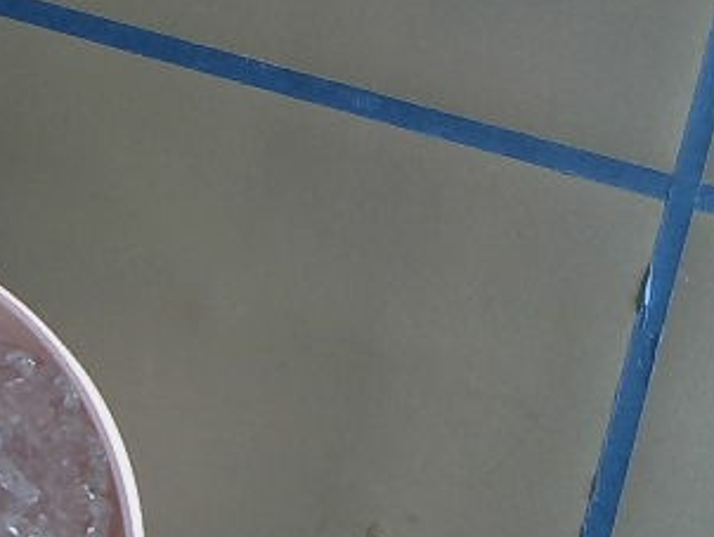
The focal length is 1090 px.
- viewer distance to pixel (507, 441): 39 cm.
- direct distance pixel (296, 138)–pixel (596, 531): 18 cm.
- pixel (596, 531) camera range: 39 cm.
- dist pixel (55, 398) to pixel (72, 294): 5 cm.
- pixel (355, 367) depth estimate: 40 cm.
- lens-to-pixel (55, 398) distance: 36 cm.
- pixel (644, 400) z-depth: 39 cm.
- pixel (296, 138) camera range: 40 cm.
